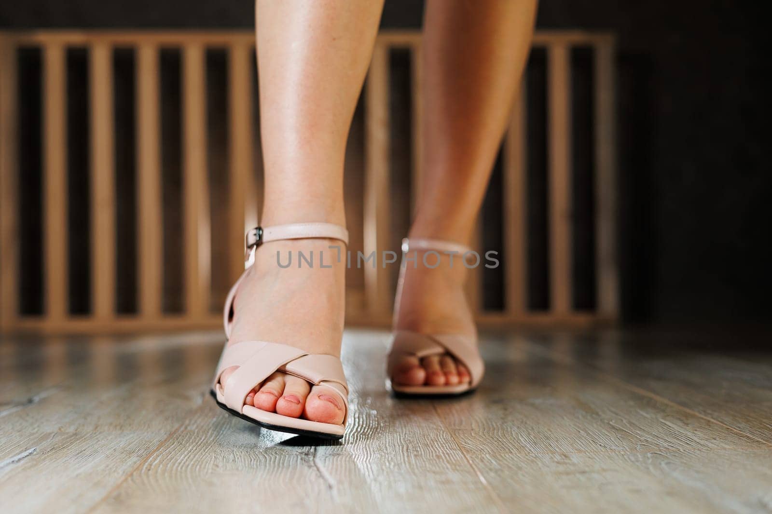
(1) I'm curious how long the wooden slat near (x=606, y=181) is.
Solution: 59.3 centimetres
(2) Could you figure out which of the wooden slat near (x=606, y=181) and the pink leather sandal near (x=277, y=353) is farther away?
Solution: the wooden slat
(3) What would you say the width of the pink leather sandal near (x=277, y=353) is?
Solution: 8.5 centimetres
(4) how wide would u say the wooden slat near (x=606, y=181) is
Solution: 4.1 centimetres
(5) Find the depth of the crossed toe strap near (x=271, y=363).
Solution: 67.7 centimetres
